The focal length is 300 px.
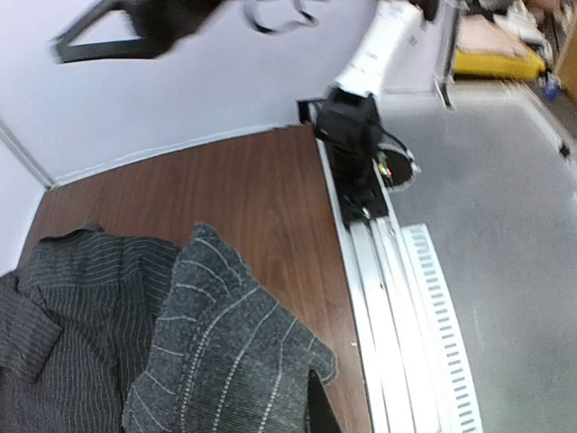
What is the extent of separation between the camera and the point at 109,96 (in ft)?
1.63

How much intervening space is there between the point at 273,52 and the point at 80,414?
0.67 m

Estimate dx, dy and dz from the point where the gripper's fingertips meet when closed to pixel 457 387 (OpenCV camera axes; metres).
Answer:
(0.187, 0.136, 0.192)

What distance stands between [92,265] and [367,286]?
0.45 m

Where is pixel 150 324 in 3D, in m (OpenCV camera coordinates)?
(-0.202, 0.137, 0.373)

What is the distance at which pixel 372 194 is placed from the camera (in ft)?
1.45

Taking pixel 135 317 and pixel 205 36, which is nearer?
pixel 135 317

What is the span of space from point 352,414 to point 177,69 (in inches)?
23.59

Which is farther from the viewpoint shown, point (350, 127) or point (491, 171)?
point (491, 171)

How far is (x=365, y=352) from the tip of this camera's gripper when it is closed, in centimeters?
26.9

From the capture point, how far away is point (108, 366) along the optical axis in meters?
0.34

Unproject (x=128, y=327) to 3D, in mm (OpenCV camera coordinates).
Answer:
(-241, 146, 375)

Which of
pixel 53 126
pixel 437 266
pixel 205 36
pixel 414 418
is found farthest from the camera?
pixel 53 126

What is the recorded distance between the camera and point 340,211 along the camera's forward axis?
1.451ft

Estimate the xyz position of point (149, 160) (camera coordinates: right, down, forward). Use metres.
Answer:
(-0.311, -0.138, 0.582)

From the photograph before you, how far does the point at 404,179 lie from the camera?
17.94 inches

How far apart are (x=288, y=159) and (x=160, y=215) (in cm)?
24.3

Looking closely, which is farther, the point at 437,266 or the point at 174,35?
the point at 437,266

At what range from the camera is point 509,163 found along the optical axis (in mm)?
447

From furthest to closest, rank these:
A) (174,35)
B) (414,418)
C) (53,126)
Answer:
1. (53,126)
2. (414,418)
3. (174,35)

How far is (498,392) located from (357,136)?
0.36 meters

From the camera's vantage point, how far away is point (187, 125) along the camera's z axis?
0.58m

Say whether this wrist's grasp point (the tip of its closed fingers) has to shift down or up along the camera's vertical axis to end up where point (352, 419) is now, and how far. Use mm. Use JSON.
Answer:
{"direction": "down", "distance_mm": 166}

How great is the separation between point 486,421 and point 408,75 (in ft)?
1.97

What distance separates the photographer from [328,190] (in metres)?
0.47

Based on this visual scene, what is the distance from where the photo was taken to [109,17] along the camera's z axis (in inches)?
14.27

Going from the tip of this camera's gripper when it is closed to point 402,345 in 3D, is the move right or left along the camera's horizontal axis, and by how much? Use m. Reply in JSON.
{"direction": "right", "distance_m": 0.126}
